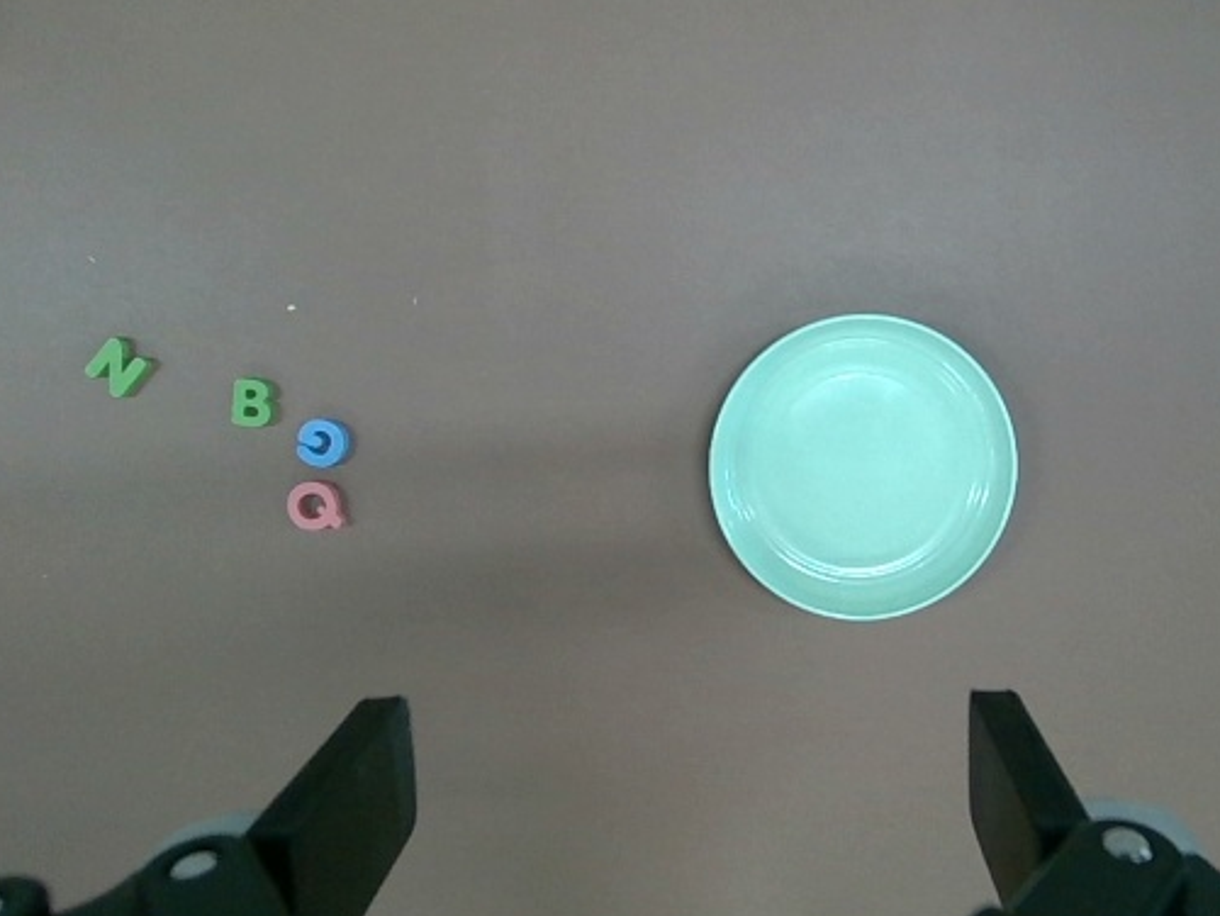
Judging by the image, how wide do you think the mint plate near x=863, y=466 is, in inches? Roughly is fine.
8 in
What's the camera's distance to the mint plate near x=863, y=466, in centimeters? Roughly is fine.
62 cm
